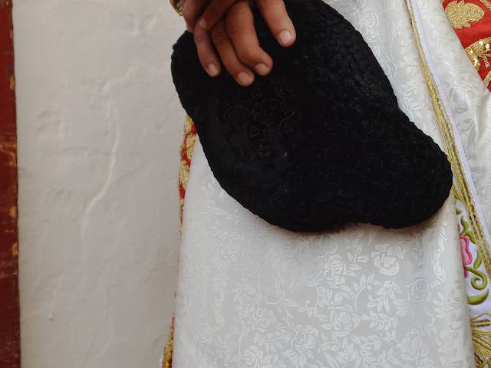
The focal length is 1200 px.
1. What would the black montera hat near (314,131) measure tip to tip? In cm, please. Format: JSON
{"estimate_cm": 30.0}
